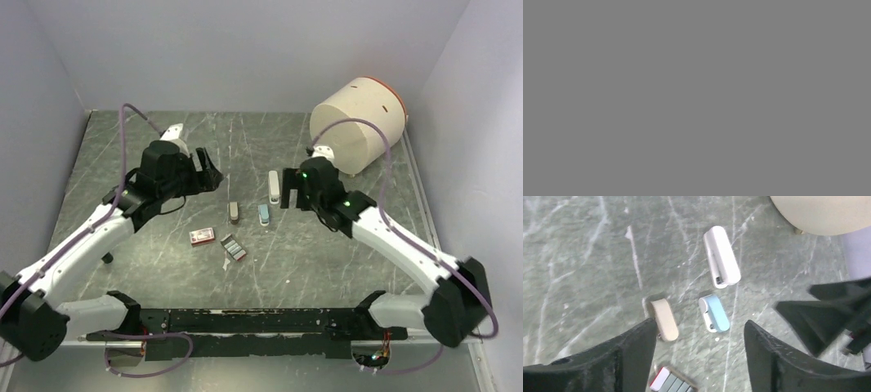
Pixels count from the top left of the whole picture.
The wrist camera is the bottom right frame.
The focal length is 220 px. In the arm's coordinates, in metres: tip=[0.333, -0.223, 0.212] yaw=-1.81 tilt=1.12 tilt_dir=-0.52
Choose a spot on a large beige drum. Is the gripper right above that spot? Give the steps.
Large beige drum: pixel (842, 201)
Spot straight below the gripper: (638, 326)
Offset right in the image ≈ 0.319 m
Offset up in the image ≈ 0.230 m
Image right, in the arm's axes = (cos(yaw), sin(yaw)) = (cos(-1.81), sin(-1.81)) = (-0.237, -0.972)
Image up, in the arm's axes = (-sin(yaw), cos(yaw)) = (0.972, -0.237)
Move = offset right · image right + offset up · image up = 0.319 · (-0.237, -0.972) + 0.230 · (0.972, -0.237) = (0.148, -0.365) m
New position = tip + move = (0.333, -0.223) + (0.148, -0.365) = (0.481, -0.588) m
Distance to move = √(0.148² + (-0.365)²) = 0.394 m
Lined up (within 0.02 m)? 0.394 ≥ 0.02, so no
